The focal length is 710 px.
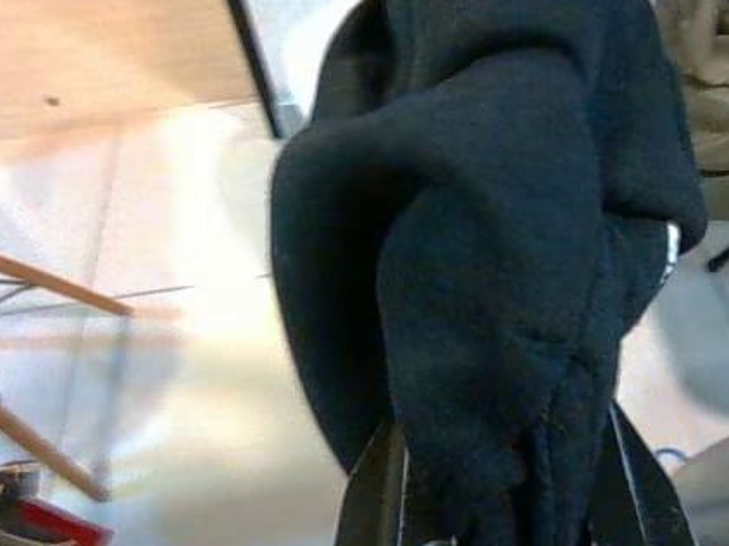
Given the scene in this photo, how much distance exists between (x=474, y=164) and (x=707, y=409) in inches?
43.57

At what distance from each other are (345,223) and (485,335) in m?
0.03

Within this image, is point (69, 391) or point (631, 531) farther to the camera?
point (69, 391)

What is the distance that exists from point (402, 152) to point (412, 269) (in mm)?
14

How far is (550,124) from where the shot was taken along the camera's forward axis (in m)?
0.08

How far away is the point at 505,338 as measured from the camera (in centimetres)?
6.7

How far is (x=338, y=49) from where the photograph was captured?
0.481 feet

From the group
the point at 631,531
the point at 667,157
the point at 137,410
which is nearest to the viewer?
the point at 631,531

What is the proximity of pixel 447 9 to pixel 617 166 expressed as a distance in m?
0.04

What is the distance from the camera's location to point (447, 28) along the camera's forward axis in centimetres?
10.2

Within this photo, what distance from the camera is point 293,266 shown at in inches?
3.97

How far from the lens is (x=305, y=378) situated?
112 mm

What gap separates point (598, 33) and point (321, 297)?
58 mm

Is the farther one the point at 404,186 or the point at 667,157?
the point at 667,157

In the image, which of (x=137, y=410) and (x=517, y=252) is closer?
(x=517, y=252)

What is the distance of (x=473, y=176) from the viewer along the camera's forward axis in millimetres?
73

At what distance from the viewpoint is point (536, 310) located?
0.221 feet

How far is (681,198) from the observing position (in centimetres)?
11.4

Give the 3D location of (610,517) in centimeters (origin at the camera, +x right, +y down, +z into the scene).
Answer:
(2.4, 2.4, 6.5)

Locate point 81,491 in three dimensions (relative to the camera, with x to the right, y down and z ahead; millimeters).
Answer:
(-421, 329, 1090)

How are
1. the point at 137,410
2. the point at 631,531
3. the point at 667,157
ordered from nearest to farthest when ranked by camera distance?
the point at 631,531 → the point at 667,157 → the point at 137,410

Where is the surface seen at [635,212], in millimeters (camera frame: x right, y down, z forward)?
(43, -10, 109)
